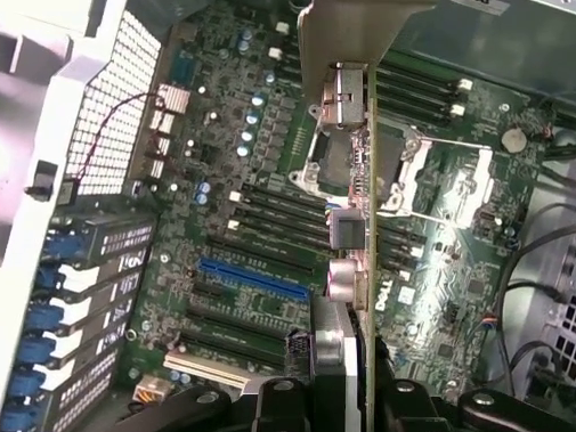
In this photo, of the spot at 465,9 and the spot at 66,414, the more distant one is the spot at 66,414.
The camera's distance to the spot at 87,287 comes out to 27.7 centimetres.
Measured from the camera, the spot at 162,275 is 37.3 centimetres away.
